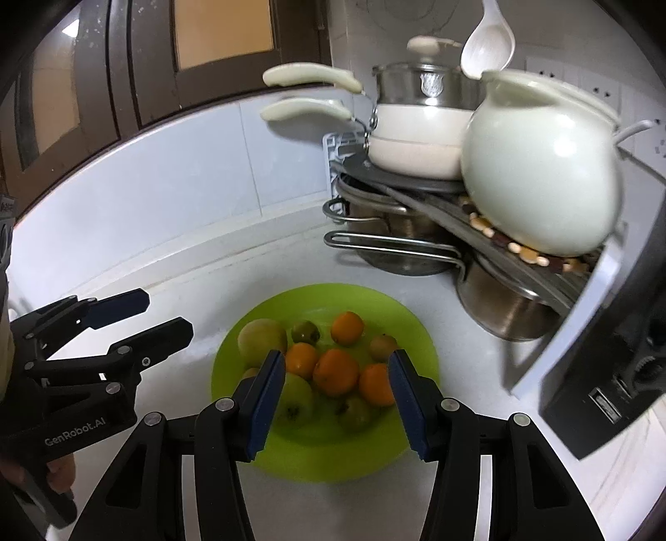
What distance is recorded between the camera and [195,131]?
0.938ft

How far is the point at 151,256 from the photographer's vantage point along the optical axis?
0.357 m

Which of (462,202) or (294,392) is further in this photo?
(462,202)

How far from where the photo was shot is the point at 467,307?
280 millimetres

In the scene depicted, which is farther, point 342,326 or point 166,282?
point 166,282

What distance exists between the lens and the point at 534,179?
117 millimetres

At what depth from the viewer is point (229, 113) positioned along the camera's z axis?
0.958 ft

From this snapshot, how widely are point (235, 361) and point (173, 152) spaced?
0.314m

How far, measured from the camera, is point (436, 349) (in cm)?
25.2

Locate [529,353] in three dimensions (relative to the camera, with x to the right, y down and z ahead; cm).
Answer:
(22.2, 7.8, 22.7)

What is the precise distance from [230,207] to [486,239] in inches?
14.71

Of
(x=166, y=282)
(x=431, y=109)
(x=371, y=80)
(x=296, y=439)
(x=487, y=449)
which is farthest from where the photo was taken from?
(x=166, y=282)

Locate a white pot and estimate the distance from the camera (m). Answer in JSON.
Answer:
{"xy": [541, 167], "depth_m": 0.108}

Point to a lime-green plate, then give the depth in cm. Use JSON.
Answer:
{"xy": [400, 316], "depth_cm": 26.8}

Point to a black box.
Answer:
(616, 375)

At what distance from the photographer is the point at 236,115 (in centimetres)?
29.9

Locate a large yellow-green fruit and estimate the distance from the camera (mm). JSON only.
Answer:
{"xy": [262, 336], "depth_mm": 227}

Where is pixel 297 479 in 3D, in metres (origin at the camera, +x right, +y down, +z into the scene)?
(-0.030, 0.146, 0.151)

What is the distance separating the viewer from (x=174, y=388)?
0.759 feet

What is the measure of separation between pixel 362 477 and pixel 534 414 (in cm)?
17.8

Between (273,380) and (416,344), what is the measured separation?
17.8 cm
